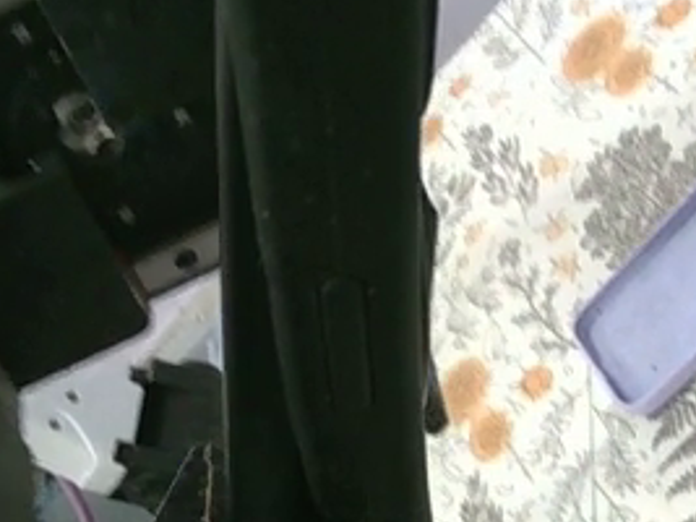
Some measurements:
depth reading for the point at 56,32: 22.0 centimetres.
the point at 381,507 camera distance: 10.7 centimetres.
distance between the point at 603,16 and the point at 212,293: 40.7 centimetres.
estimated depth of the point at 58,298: 24.5 centimetres.
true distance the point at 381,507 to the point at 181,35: 14.5 centimetres.
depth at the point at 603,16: 63.9 centimetres.
